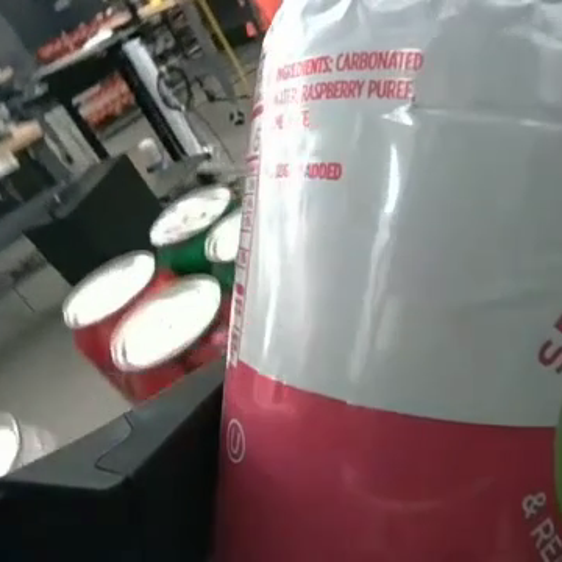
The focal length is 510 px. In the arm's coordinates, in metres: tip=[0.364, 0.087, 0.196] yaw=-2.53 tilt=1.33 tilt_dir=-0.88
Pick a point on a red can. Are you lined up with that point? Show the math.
Red can: at (125, 280)
Spot straight below the gripper: (397, 373)
Error right in the image ≈ -0.151 m
Error up in the image ≈ 0.150 m
Image right, in the arm's axes = (cos(yaw), sin(yaw)) = (cos(-2.53), sin(-2.53)) = (-0.819, -0.574)
Image up, in the arm's axes = (-sin(yaw), cos(yaw)) = (0.574, -0.819)
Move = error right × image right + error up × image up = -0.151 × (-0.819, -0.574) + 0.150 × (0.574, -0.819) = (0.210, -0.036) m
Target = tip + move = (0.364, 0.087) + (0.210, -0.036) = (0.574, 0.051) m
Length of the move = √(0.210² + (-0.036)²) = 0.213 m
Lined up (within 0.02 m)? 0.213 ≥ 0.02, so no
